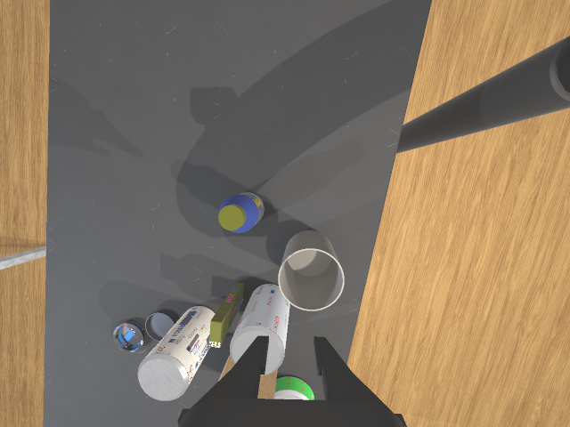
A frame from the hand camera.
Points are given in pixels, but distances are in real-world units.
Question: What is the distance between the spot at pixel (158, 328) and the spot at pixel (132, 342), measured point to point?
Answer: About 0.06 m.

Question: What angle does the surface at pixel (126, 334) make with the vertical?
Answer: About 90°.

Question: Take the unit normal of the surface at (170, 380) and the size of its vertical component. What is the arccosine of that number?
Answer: About 0°.

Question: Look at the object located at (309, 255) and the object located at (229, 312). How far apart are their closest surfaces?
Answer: About 0.08 m.

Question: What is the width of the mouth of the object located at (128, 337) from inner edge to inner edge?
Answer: About 0.05 m.

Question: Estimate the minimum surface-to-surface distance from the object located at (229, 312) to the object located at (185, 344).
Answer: About 0.04 m.

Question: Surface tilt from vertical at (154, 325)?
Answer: About 88°.

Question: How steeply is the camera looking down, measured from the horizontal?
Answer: About 81°.

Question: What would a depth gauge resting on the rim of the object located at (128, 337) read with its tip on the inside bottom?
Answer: About 0.01 m.

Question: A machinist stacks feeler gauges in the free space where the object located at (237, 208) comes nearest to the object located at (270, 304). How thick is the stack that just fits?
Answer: About 0.10 m.

